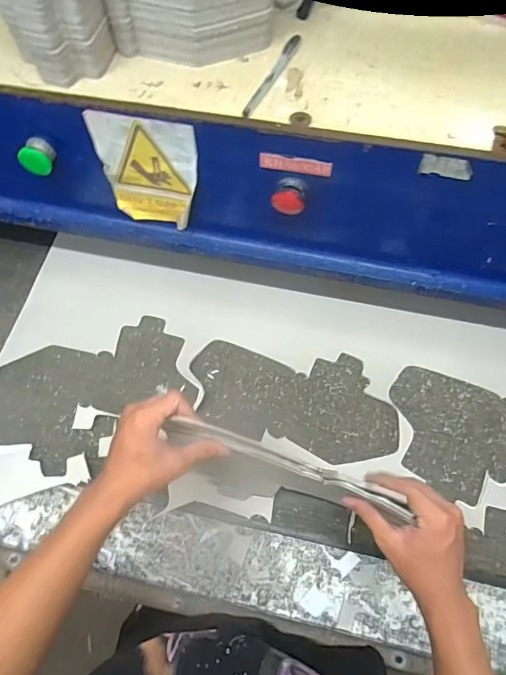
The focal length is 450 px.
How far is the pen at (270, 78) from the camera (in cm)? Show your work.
Opposite edges: (299, 35), (245, 118)
True span across the line of sight ≈ 11.2 cm
Span in pixels = √((299 − 245)² + (118 − 35)²) = 99 px
Distance from the camera = focal length × true span ÷ span in pixels = 450 × 11.2 ÷ 99 = 50.9 cm
